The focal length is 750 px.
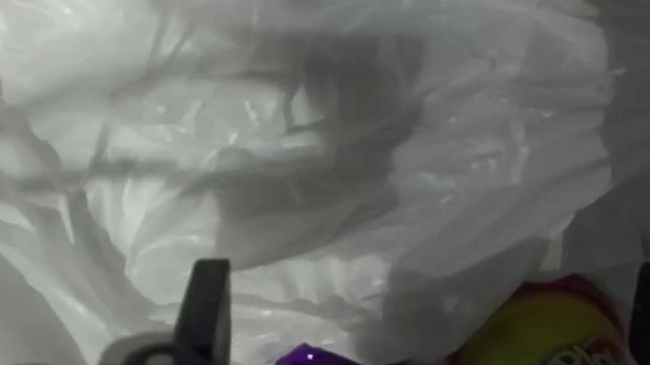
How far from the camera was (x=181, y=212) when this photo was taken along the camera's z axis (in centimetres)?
19.5

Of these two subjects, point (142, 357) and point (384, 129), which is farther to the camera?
point (384, 129)

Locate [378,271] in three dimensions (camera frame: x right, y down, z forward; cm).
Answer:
(1.4, 2.3, 19.6)

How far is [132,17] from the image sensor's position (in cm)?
17.5

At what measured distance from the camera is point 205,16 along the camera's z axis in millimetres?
174

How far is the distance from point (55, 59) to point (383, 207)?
0.292 feet

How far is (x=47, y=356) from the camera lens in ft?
0.67

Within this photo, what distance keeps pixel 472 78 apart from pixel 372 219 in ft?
0.14

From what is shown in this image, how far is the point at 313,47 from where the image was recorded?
17.7cm

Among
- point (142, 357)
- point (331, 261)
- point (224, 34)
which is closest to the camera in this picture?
point (142, 357)

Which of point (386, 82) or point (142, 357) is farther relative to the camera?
point (386, 82)

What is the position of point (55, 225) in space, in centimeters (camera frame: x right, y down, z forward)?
(-7.1, 1.1, 19.6)

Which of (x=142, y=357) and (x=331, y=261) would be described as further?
(x=331, y=261)

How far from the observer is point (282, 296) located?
20.1cm

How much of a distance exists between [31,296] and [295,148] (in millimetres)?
83

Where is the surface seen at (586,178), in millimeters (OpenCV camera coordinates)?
(64, -1, 189)

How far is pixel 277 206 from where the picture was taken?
19.3cm

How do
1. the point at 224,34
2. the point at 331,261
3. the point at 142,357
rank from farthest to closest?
the point at 331,261 > the point at 224,34 > the point at 142,357

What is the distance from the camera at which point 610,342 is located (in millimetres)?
194

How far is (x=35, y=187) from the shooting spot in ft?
0.63

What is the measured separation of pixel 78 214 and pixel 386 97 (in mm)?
86

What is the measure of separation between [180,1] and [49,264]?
0.08 metres

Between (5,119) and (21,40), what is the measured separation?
2.0 centimetres
